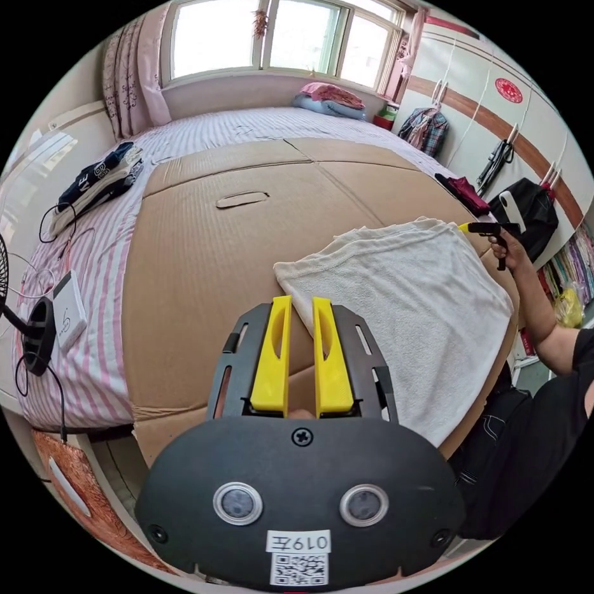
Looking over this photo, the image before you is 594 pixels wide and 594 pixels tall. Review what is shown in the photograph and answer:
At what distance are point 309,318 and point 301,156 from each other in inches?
27.71

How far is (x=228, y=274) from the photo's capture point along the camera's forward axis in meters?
0.316

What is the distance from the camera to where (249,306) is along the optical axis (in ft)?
0.955

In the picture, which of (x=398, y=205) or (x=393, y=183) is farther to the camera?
(x=393, y=183)

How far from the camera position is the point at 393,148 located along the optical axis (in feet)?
3.568

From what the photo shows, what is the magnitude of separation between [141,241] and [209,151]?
59.8 centimetres

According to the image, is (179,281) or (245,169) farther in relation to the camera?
(245,169)

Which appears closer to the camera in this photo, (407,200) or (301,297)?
(301,297)

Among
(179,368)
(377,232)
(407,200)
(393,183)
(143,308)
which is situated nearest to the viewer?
(179,368)

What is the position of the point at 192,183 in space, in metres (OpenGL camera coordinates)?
(-0.346, 0.377, -0.463)

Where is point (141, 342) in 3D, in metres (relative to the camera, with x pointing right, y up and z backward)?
(-0.270, -0.079, -0.233)

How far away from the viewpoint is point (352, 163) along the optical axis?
0.649m

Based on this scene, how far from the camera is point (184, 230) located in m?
0.359

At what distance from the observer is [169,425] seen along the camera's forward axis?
7.24 inches

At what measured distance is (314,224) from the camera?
1.324 ft

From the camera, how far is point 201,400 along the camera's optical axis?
0.213 metres

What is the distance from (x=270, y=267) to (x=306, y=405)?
24.5cm

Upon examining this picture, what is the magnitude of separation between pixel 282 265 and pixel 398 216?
433mm

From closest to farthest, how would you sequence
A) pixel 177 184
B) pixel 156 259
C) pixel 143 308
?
pixel 143 308 < pixel 156 259 < pixel 177 184

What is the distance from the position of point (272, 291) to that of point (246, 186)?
0.373 m

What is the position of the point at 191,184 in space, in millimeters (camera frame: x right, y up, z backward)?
(-344, 365, -457)

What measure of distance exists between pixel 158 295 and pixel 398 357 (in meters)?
0.444

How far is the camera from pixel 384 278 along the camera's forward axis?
1.105 feet
